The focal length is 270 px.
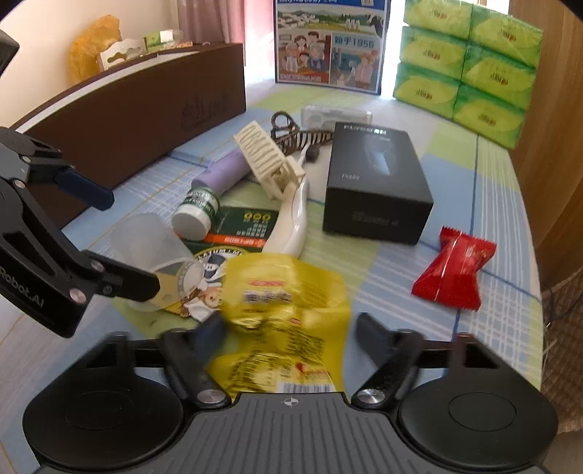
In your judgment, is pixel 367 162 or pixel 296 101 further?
pixel 296 101

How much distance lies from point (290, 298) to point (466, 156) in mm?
352

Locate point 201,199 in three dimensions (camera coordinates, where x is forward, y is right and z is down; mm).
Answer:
(206, -71, -41)

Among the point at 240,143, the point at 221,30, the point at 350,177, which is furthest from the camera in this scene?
the point at 221,30

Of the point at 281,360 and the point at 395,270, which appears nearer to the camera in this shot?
the point at 281,360

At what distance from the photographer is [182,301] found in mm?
170

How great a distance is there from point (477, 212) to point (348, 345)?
0.207 meters

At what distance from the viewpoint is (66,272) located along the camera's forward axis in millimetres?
82

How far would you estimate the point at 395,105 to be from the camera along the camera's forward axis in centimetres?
42.8

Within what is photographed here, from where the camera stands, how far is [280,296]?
0.410 ft

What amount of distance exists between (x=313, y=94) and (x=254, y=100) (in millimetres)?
112

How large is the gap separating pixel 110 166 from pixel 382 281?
0.982 ft

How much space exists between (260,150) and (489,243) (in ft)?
0.672

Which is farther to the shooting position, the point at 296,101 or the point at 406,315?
the point at 296,101

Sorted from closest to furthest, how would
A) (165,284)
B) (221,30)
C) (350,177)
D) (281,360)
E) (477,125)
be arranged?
1. (281,360)
2. (165,284)
3. (350,177)
4. (477,125)
5. (221,30)

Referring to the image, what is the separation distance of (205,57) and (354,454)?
39.0 cm

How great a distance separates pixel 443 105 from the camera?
39.0 centimetres

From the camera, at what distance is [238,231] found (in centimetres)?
21.7

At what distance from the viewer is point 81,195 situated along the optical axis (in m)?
0.156

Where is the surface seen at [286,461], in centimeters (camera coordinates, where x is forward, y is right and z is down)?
(3.8, -0.1, 3.8)

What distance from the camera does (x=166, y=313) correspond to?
16.6 centimetres

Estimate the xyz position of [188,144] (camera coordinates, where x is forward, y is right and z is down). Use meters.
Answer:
(0.326, -0.137, -0.142)

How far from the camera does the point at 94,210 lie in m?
0.241
